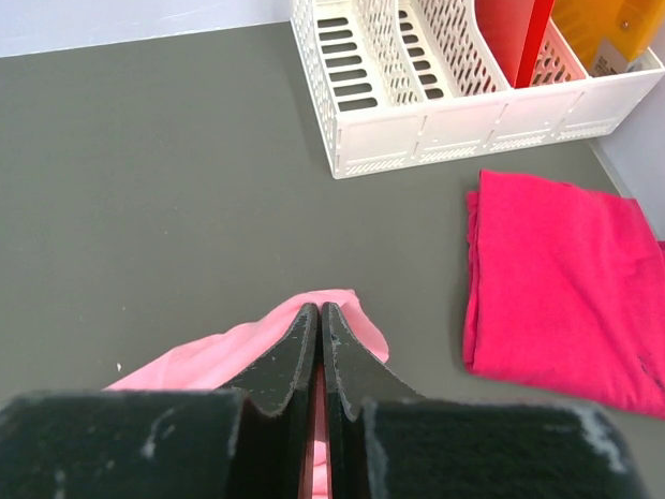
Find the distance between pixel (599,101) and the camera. Around 41.8 cm
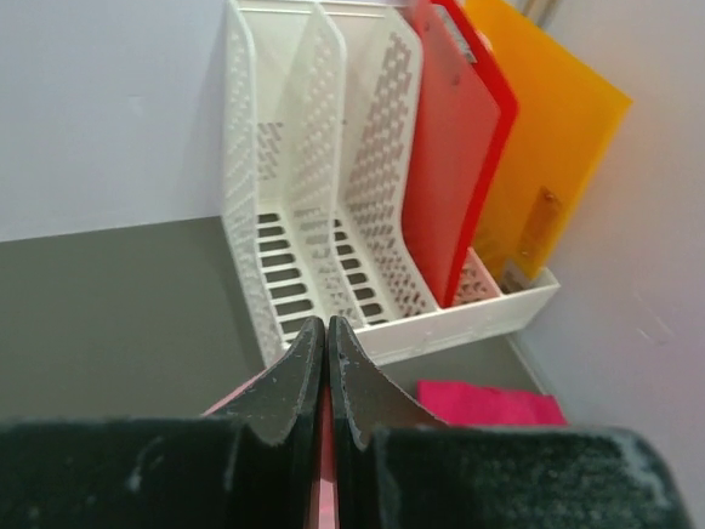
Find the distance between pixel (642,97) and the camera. Around 44.2 cm
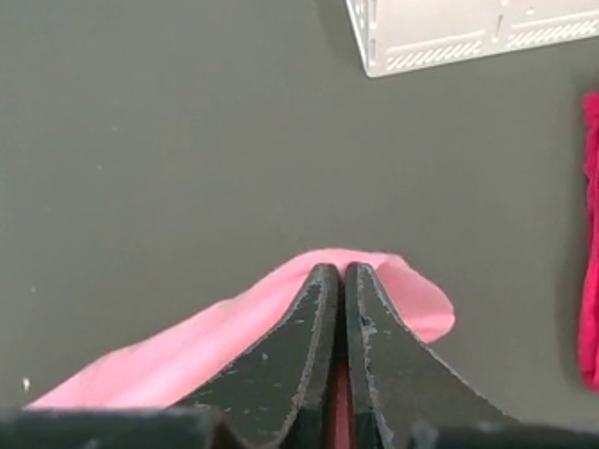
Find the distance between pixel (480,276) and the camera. Around 38.7 cm
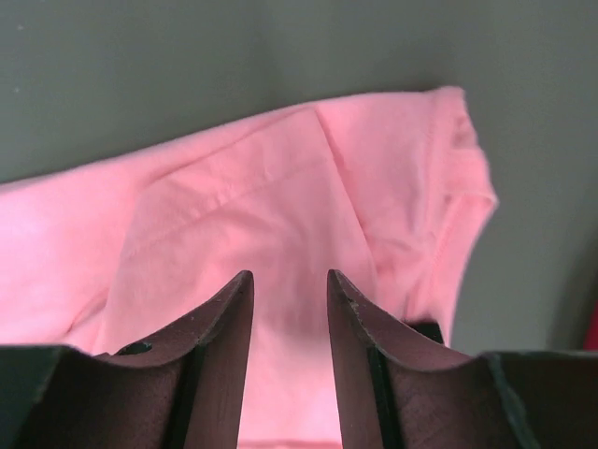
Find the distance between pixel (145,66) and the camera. Around 16.5 cm
